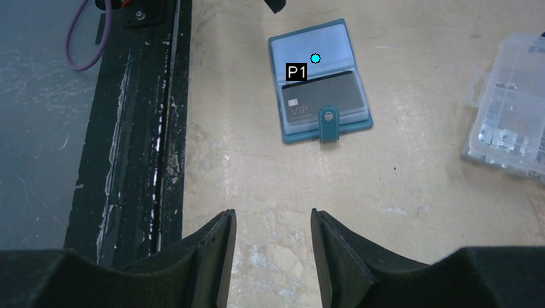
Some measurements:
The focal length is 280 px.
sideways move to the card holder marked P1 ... 5.3 cm to the right
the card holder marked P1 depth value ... 35.0 cm
